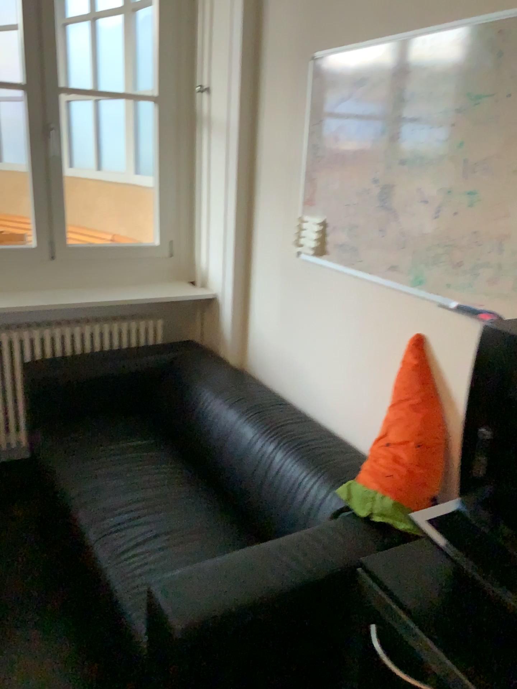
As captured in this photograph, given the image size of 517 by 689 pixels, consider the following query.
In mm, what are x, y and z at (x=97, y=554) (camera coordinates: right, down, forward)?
(-488, 661, 1742)

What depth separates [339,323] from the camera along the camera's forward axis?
2057 mm

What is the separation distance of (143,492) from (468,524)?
1.33m

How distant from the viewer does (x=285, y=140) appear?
2.26 meters

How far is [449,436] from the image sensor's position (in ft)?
5.05

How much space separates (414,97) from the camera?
5.24 feet

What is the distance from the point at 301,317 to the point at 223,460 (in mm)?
636

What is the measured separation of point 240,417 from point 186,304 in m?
1.06

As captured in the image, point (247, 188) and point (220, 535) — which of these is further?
point (247, 188)

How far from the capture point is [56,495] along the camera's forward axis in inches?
102

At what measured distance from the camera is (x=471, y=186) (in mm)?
1441

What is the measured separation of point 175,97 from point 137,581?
2.67m

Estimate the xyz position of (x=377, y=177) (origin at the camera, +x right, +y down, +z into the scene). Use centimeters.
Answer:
(37, -49, 177)

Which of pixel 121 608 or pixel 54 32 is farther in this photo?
pixel 54 32

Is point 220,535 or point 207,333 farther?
point 207,333

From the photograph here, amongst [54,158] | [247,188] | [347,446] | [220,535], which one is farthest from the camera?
[54,158]

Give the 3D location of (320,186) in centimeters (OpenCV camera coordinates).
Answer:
(23, -54, 206)

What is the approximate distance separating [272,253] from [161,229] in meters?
1.33

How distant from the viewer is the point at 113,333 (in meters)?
2.89

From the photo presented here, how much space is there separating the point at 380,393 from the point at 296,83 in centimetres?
120

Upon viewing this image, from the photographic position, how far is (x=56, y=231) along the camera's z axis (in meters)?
2.80

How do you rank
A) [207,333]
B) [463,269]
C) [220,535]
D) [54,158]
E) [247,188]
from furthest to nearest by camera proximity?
[207,333] > [54,158] > [247,188] > [220,535] > [463,269]

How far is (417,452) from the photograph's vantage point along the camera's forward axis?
5.10ft
